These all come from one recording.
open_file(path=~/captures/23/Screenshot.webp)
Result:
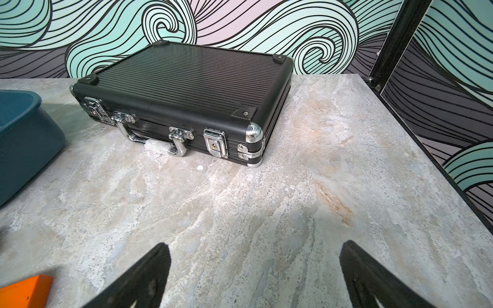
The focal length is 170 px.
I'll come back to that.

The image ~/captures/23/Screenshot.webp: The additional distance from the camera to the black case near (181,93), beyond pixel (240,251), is 7.4 cm.
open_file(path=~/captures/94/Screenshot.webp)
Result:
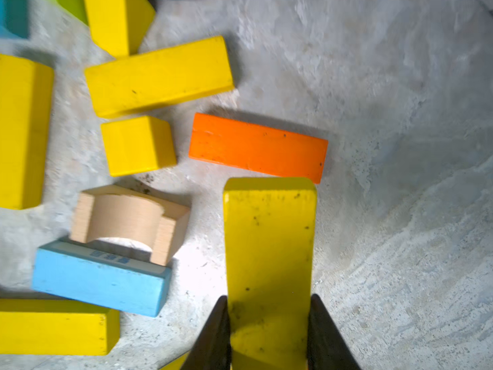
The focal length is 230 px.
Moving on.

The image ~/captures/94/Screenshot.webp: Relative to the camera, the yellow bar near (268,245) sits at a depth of 7.4 cm.
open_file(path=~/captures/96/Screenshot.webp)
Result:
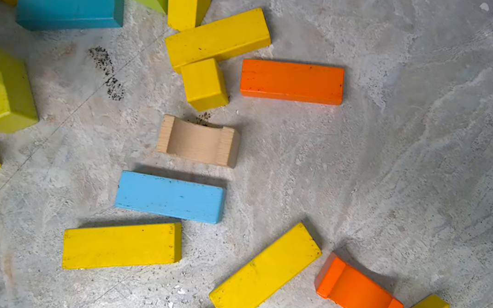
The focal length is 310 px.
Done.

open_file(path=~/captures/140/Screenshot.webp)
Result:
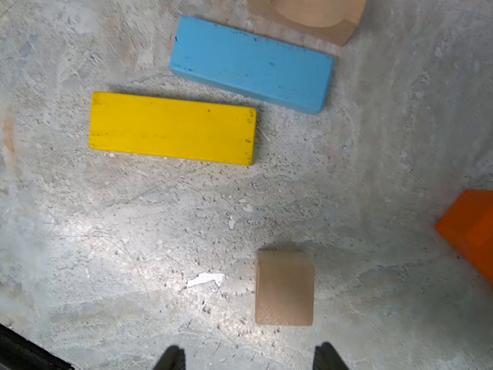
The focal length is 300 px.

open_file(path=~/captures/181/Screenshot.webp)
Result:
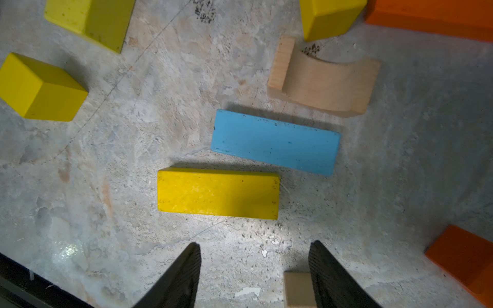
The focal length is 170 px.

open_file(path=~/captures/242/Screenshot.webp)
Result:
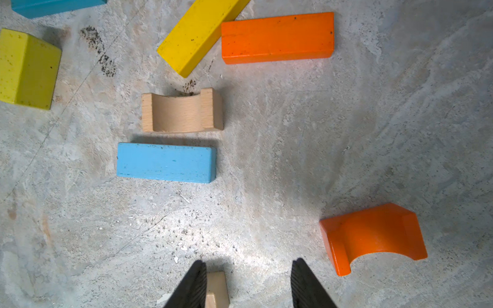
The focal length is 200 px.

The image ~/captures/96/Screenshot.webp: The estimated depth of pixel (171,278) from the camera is 27.1 cm.
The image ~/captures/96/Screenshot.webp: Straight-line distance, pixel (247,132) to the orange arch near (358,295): 15.6 cm.
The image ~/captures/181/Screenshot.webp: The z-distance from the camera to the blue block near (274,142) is 12.0 cm.
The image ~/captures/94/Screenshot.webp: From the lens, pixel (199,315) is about 17.8 cm away.
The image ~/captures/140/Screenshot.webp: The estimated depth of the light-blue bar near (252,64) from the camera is 16.7 cm.
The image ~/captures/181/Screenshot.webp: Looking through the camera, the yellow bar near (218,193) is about 12.7 cm away.
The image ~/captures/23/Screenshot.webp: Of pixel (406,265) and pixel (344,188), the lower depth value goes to pixel (406,265).
